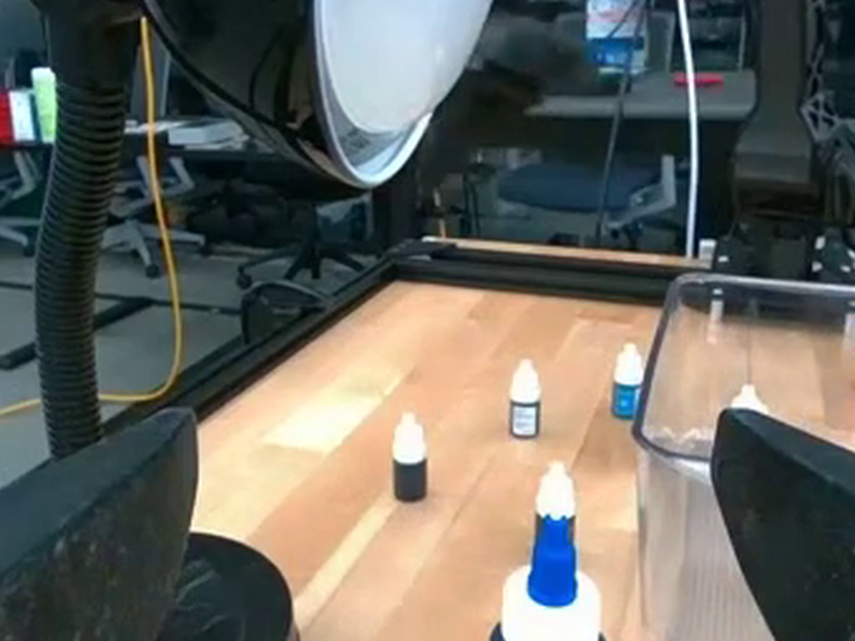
- In 3D, how far are the fingertips from the small white-capped bottle seen at (524, 383)? Roughly is fine.
- 418 millimeters
